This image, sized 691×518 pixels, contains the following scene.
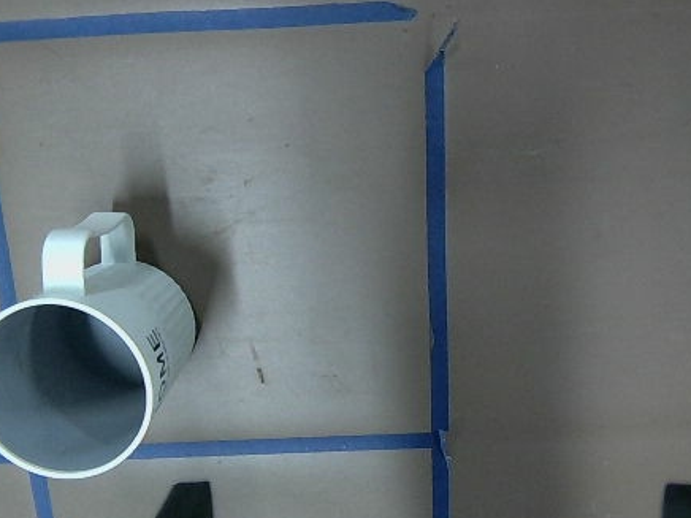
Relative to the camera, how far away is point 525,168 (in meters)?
0.39

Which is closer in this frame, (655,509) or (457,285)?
(457,285)

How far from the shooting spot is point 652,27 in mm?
369

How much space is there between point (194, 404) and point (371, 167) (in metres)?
0.17

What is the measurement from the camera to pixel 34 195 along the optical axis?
0.40m

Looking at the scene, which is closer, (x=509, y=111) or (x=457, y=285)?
(x=509, y=111)

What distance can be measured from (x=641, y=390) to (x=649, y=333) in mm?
35

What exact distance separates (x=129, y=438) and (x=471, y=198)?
20.9 cm

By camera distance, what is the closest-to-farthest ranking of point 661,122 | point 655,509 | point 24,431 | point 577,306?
point 24,431
point 661,122
point 577,306
point 655,509

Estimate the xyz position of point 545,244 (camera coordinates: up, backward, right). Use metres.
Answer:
(0.008, -0.399, 0.109)

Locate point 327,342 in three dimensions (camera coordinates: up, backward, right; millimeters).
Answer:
(-47, -418, -10)

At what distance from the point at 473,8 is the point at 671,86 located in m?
0.11

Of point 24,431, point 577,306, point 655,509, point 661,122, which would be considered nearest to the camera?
point 24,431

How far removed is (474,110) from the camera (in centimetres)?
38.2

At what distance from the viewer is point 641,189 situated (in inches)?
15.33

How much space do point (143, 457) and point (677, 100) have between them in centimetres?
35.8

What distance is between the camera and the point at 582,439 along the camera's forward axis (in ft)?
1.40

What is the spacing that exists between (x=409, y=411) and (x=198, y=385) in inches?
4.81

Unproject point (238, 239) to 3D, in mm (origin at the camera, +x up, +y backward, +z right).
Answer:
(10, -405, -58)

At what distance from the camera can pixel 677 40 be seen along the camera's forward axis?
0.37 m

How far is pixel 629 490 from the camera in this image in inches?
17.09

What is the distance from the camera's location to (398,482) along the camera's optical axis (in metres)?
0.44

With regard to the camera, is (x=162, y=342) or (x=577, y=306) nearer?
(x=162, y=342)
